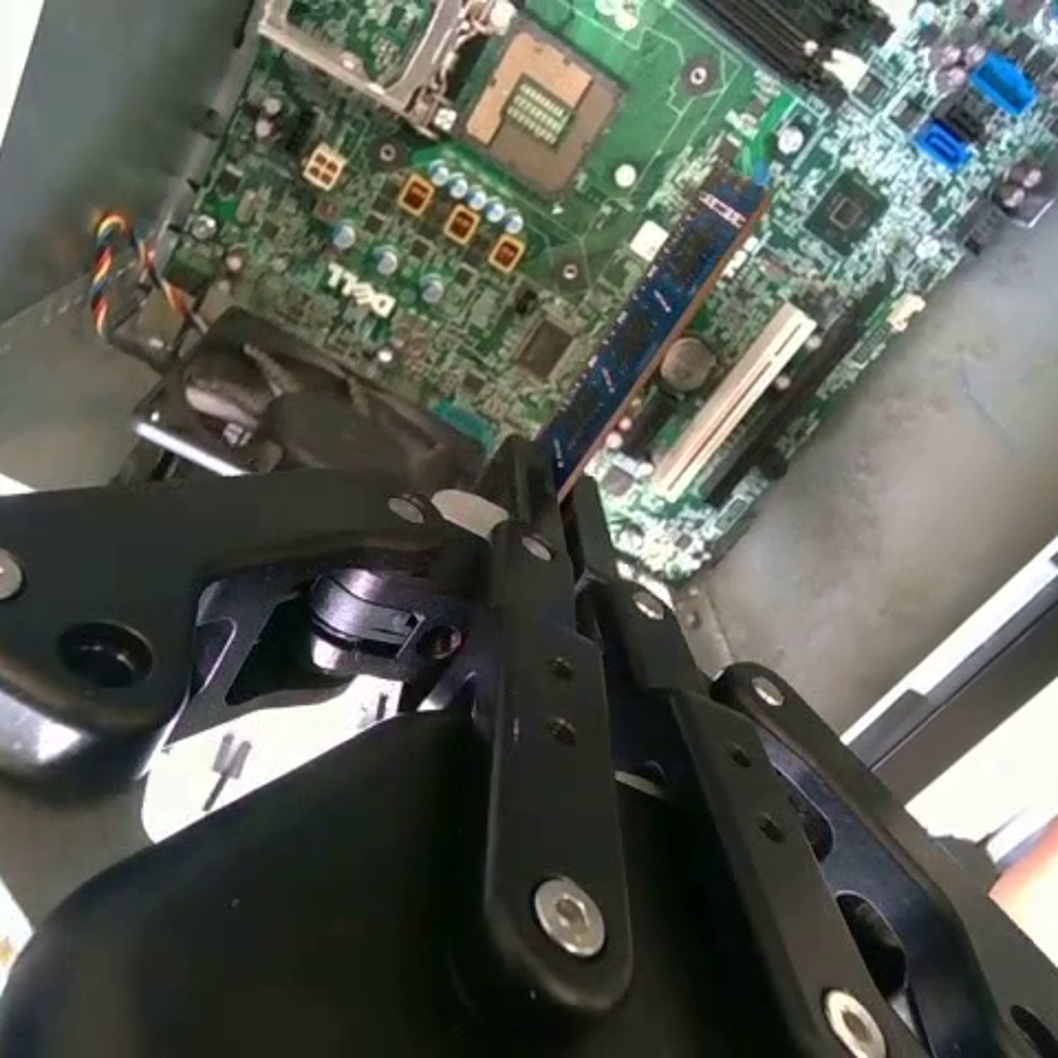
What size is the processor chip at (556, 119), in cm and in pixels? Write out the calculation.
Real size: about 4.0 cm
Edge pixels: (490, 79), (593, 142)
Size in the image = sqrt((593 - 490)^2 + (142 - 79)^2) = 121 px
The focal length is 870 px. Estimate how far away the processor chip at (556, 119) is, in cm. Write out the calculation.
Distance from the camera = focal length * real size / size in the image = 870 * 4.0 / 121 = 28.8 cm
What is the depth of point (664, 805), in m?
0.09
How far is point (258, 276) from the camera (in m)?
0.32
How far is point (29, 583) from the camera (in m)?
0.07
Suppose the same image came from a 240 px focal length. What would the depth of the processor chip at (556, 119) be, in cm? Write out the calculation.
Distance from the camera = focal length * real size / size in the image = 240 * 4.0 / 121 = 7.9 cm
